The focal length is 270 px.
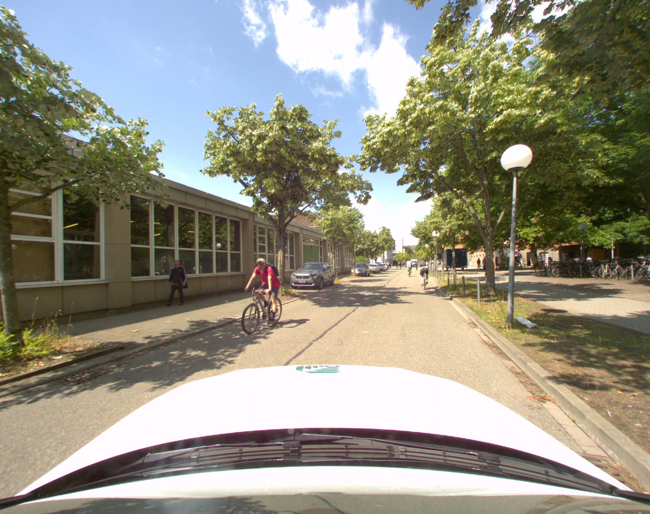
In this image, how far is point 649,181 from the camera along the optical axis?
631 inches

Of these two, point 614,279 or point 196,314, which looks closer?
point 196,314

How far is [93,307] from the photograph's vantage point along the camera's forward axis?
8.11 meters

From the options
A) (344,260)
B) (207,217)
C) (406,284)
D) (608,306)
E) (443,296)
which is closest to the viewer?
(608,306)

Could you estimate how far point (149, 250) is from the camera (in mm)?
10223

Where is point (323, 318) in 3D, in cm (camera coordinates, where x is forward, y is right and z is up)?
(755, -6, -168)

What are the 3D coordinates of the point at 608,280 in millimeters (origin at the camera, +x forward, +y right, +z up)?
(14383, 14253, -1187)

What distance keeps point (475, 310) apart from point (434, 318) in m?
1.26

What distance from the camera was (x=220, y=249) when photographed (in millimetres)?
17103

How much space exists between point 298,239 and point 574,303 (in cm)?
1782

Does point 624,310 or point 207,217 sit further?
point 207,217

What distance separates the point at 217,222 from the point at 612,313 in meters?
16.1

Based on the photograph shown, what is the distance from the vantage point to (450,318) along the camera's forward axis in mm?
7462

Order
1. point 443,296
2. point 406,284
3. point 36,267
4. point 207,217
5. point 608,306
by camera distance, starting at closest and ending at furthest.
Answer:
point 36,267 → point 608,306 → point 443,296 → point 207,217 → point 406,284

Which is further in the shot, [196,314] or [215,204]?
[215,204]

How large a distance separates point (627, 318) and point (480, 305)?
2.95 metres

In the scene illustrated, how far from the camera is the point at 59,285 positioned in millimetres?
7307

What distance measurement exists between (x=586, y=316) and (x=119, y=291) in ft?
42.6

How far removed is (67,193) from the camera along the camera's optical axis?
5.15 metres

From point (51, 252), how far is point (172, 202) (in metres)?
4.59

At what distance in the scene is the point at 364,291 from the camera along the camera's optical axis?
14.9 m

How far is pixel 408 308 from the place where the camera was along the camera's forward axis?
29.6ft

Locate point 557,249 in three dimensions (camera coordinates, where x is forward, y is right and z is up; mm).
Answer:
(40230, 32846, 1007)
